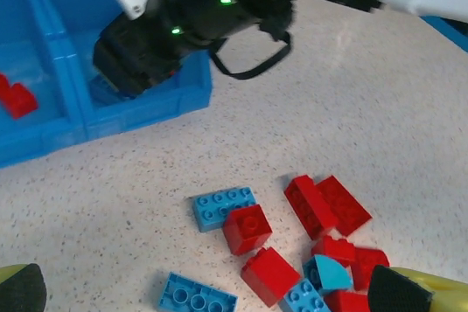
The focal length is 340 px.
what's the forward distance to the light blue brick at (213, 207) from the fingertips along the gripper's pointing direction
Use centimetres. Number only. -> 22.2
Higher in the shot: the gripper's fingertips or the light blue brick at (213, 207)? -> the light blue brick at (213, 207)
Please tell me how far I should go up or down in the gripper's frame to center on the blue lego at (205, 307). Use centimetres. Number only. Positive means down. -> 17.8
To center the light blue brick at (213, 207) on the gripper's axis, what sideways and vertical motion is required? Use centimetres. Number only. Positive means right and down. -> [0.6, 13.1]
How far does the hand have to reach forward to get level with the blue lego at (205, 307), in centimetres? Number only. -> 13.8
